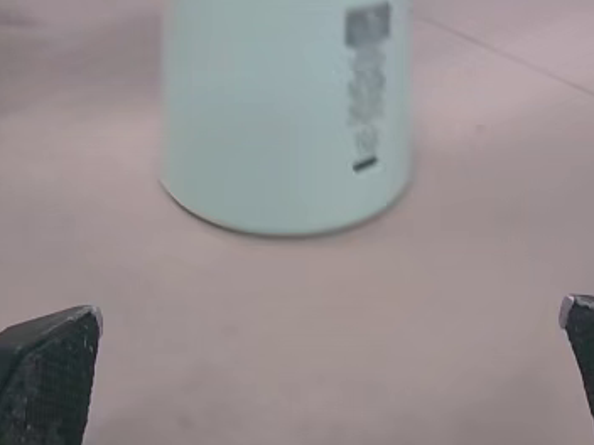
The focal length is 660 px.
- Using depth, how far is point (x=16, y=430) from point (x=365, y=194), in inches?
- 5.6 inches
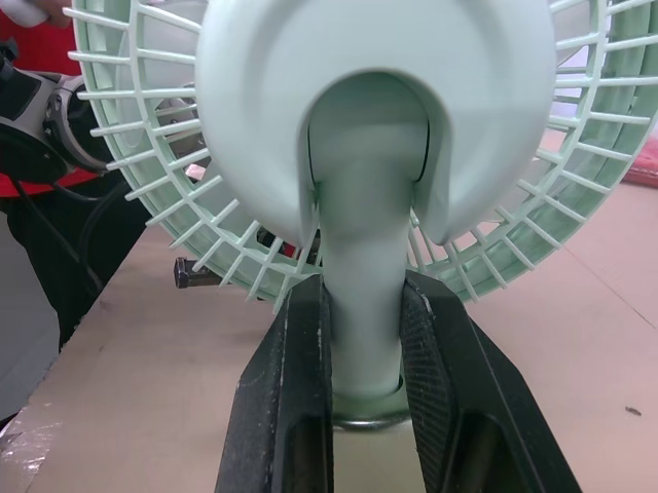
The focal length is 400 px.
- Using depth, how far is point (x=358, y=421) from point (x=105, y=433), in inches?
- 6.9 inches
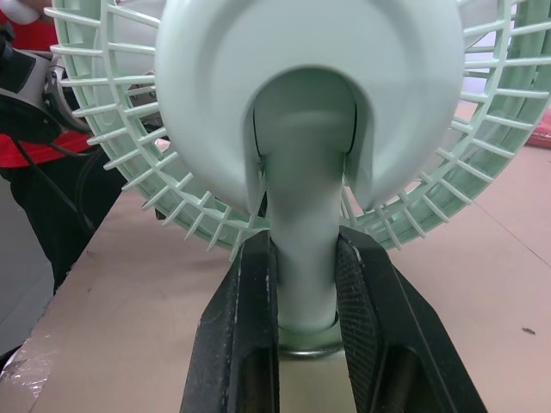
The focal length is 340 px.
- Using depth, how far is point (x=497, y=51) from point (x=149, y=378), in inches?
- 8.8 inches
